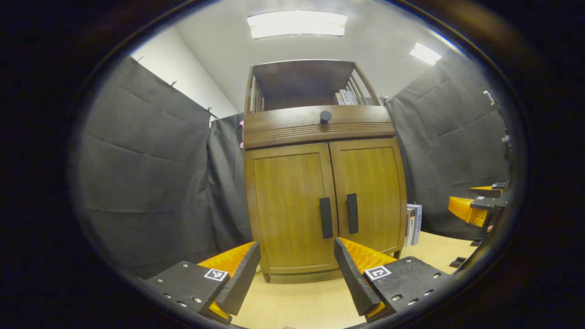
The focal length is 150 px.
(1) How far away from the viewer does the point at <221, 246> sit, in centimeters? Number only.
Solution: 111.1
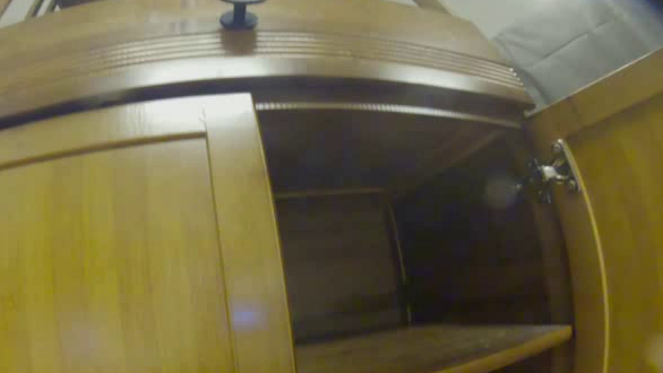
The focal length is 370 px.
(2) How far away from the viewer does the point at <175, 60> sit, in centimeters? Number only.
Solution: 25.5
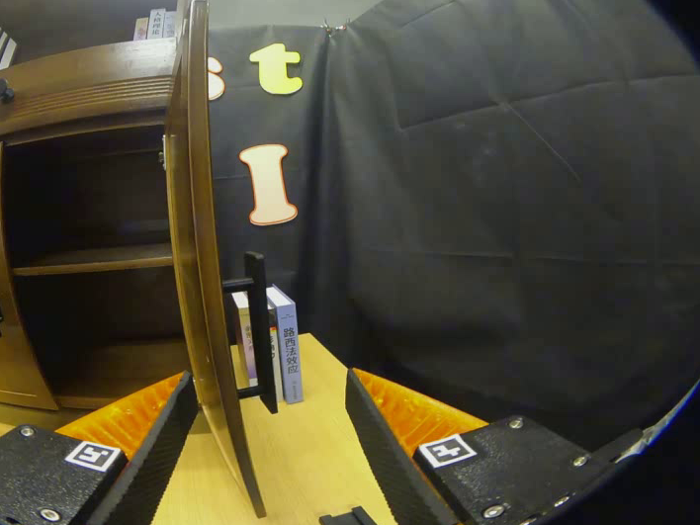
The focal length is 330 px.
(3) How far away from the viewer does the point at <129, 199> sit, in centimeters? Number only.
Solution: 59.1
